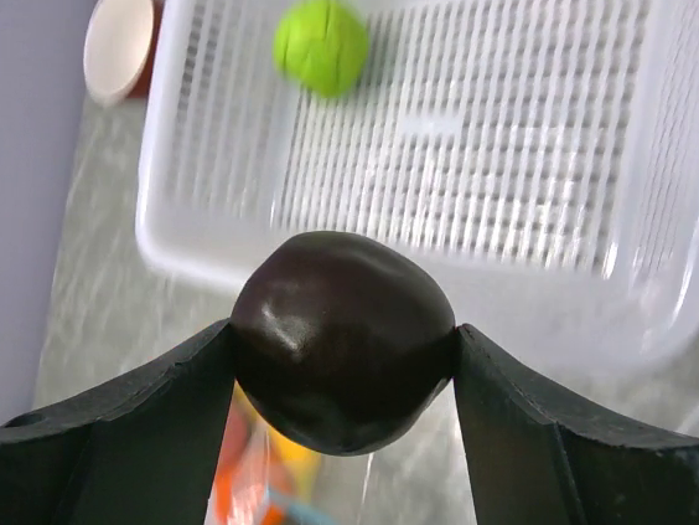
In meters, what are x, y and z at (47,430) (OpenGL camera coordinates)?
(-0.043, -0.024, -0.068)

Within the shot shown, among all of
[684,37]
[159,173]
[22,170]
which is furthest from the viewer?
[22,170]

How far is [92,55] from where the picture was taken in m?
0.51

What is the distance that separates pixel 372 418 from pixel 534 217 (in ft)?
0.71

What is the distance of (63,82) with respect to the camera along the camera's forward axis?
2.109 ft

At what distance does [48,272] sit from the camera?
0.66 metres

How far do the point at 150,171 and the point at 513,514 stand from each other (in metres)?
0.34

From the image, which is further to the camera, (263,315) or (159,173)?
(159,173)

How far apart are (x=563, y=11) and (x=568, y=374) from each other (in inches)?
8.76

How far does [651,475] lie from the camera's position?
0.149 ft

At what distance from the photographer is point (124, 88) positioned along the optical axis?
471mm

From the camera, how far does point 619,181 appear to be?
275mm

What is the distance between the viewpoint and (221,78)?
0.38 metres

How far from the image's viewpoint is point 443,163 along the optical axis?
337mm

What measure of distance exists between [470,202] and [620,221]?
0.09 meters

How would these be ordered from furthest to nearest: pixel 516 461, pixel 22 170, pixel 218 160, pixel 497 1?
1. pixel 22 170
2. pixel 218 160
3. pixel 497 1
4. pixel 516 461

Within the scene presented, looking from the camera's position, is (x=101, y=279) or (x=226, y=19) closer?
(x=226, y=19)

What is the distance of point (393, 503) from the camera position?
340 mm

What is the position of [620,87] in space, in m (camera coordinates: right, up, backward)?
(0.156, 0.101, -0.278)

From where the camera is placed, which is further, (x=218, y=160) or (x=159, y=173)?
(x=218, y=160)

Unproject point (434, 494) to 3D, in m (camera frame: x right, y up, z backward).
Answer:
(0.058, -0.157, -0.324)

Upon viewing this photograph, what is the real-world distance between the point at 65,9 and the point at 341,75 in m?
0.50

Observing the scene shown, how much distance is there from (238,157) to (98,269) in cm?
28.8
